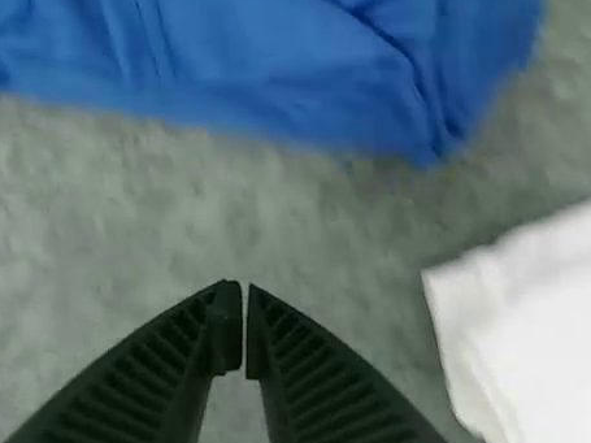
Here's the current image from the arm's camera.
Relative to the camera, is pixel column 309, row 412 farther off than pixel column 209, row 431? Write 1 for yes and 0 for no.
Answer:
0
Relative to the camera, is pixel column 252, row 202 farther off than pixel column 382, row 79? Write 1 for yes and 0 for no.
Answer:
1
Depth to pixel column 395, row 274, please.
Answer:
~9.0 inches.
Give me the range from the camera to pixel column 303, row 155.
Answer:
~8.5 inches.
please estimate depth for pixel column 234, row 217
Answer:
~8.5 inches.
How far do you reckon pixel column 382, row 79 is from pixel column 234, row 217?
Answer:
~2.9 inches.
